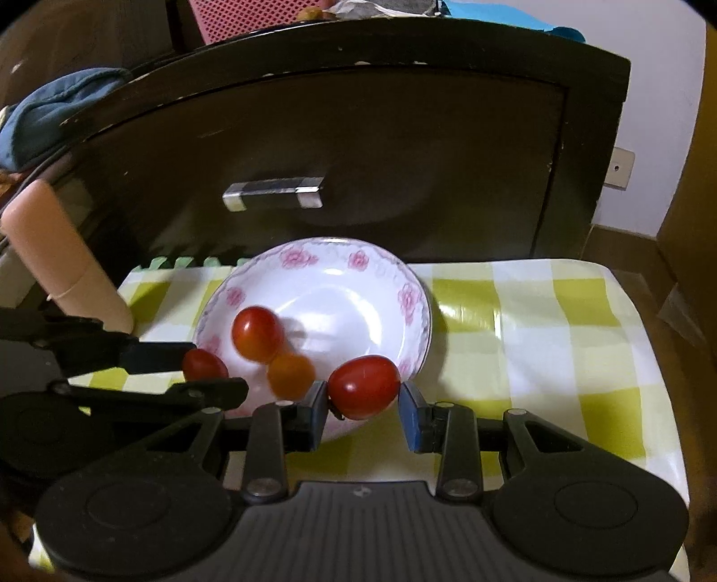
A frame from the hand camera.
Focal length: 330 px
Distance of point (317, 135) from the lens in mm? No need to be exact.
232
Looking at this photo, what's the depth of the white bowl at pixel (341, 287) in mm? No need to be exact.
294
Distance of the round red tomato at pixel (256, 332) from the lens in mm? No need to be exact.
235
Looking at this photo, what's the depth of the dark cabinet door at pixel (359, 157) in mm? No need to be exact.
243
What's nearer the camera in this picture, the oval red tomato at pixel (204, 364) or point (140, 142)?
oval red tomato at pixel (204, 364)
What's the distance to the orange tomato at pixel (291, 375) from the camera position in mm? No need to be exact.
220
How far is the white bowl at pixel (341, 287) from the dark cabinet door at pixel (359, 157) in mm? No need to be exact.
113
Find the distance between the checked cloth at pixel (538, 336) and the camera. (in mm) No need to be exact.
242
